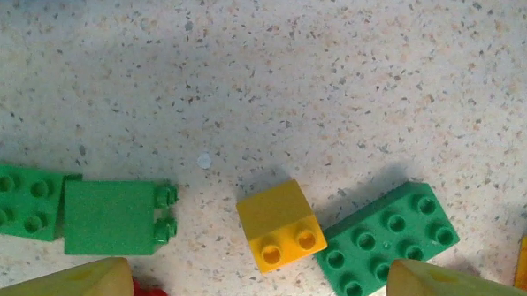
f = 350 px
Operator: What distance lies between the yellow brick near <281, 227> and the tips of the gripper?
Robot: 6 centimeters
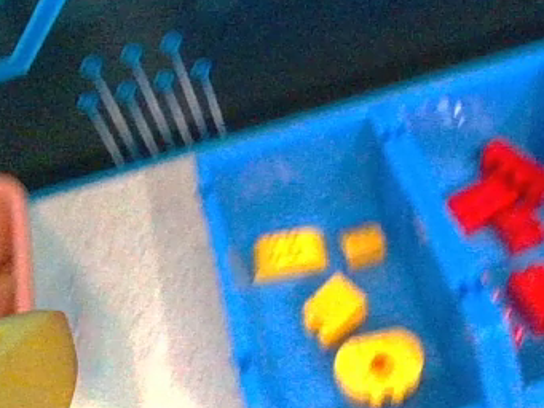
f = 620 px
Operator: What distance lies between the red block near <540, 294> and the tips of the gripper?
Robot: 42 centimeters
